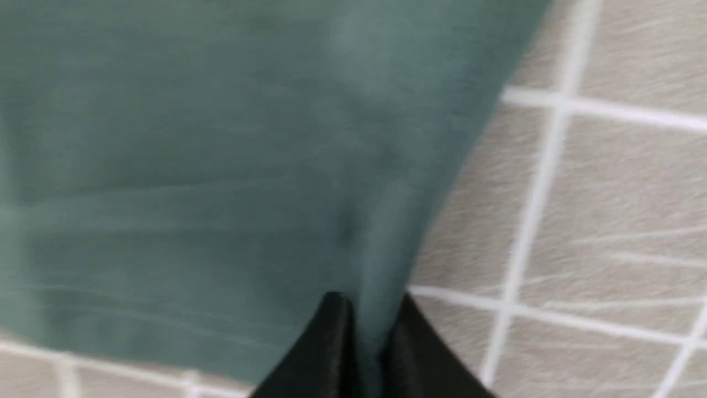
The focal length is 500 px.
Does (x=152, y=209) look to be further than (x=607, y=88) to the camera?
Yes

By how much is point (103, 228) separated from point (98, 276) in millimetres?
14

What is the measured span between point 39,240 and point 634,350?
143 mm

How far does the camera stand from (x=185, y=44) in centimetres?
10.2

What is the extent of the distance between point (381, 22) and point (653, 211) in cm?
6.5

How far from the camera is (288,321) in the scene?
12.3 centimetres

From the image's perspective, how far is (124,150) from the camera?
0.112 metres

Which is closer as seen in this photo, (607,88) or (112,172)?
(607,88)

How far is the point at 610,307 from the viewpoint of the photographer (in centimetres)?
11.0

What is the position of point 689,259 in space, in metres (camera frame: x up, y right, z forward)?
(-0.011, 0.068, 0.102)

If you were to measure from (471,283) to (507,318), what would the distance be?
1.2cm

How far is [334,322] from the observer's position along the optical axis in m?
0.098

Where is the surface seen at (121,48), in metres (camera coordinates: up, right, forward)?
(0.033, -0.049, 0.104)

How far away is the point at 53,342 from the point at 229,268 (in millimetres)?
58

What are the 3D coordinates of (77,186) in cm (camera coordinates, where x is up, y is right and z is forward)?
(0.5, -6.5, 11.7)

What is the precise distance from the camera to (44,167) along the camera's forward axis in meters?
0.117

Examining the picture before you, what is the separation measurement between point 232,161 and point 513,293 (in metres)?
0.069

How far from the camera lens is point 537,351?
0.118 meters

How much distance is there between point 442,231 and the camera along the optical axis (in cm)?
10.8

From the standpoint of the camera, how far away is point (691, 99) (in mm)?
88
